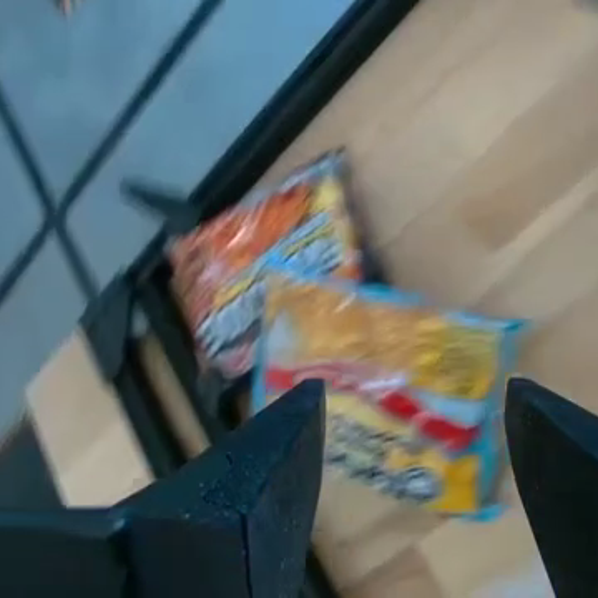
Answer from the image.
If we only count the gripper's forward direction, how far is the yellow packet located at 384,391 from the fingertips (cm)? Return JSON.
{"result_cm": 12.5}
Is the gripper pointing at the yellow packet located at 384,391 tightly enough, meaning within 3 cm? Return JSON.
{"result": false}
